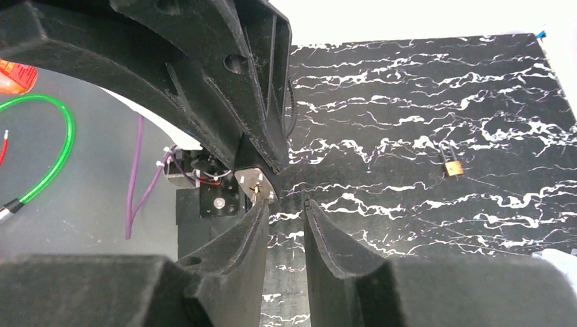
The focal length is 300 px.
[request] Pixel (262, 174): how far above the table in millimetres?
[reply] It's 381 millimeters up.
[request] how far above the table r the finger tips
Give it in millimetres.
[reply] The tips are 379 millimeters up.
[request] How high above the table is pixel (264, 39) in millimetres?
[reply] It's 419 millimeters up.
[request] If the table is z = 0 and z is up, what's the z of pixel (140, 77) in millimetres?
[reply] Its height is 434 millimeters.
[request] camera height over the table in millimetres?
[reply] It's 526 millimeters up.
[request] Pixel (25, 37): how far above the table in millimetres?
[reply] It's 462 millimeters up.
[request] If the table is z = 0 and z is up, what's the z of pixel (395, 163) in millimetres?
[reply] Its height is 0 millimeters.
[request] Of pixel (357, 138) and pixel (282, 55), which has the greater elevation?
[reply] It's pixel (282, 55).
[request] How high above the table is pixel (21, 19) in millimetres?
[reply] Its height is 464 millimeters.
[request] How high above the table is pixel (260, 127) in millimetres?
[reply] Its height is 406 millimeters.
